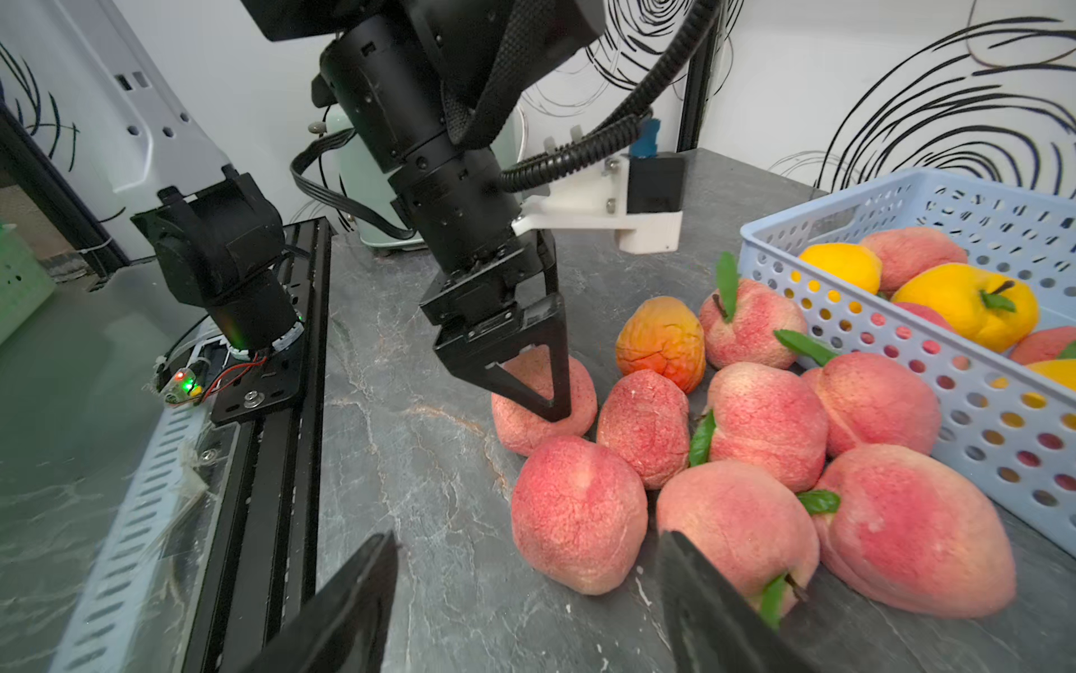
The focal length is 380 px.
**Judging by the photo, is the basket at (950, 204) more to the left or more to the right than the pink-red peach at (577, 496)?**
Right.

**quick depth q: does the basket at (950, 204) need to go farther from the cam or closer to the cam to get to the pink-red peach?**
Closer.

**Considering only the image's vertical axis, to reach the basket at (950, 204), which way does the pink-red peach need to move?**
Up.

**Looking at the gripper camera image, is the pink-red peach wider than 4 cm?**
Yes.

